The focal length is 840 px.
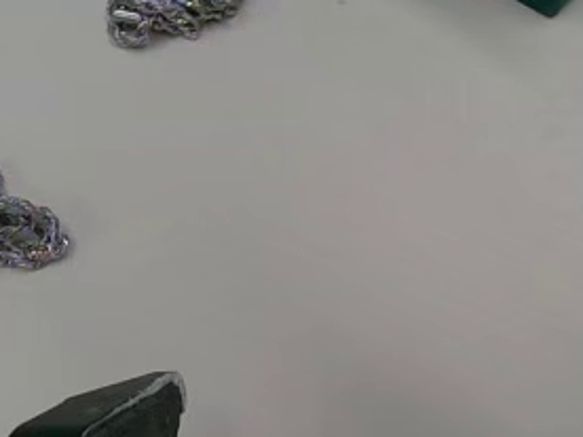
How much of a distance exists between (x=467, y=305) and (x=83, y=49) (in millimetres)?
103

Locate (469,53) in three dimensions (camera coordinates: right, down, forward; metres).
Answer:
(0.042, -0.038, 0.195)

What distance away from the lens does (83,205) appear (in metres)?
0.166

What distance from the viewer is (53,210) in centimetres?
16.5

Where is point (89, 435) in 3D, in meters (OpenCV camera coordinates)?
(-0.018, 0.019, 0.075)

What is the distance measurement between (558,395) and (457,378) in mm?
18

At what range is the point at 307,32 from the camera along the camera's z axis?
0.197 meters

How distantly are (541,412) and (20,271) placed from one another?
9.6 cm

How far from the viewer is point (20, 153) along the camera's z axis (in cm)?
17.4

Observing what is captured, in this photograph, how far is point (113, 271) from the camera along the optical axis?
156 millimetres

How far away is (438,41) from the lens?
197 millimetres

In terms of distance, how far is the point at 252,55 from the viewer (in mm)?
192

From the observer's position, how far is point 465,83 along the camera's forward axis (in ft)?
0.618

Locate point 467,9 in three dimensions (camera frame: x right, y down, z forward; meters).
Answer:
(0.043, -0.051, 0.205)

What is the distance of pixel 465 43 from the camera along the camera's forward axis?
0.648ft
